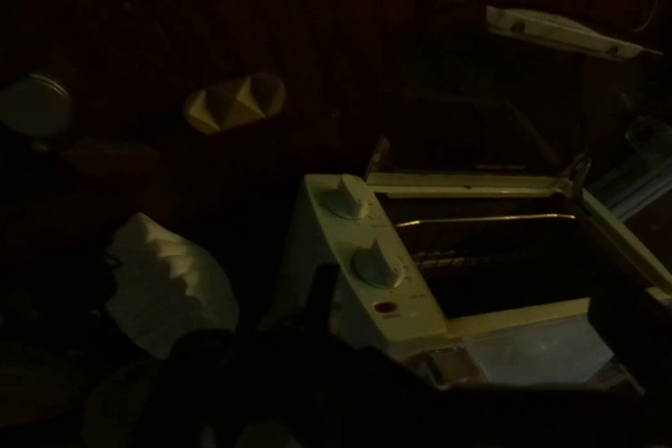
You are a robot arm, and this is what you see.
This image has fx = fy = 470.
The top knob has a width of 35 mm.
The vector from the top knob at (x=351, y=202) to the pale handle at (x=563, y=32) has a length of 224 mm.
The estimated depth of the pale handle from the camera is 384 mm.
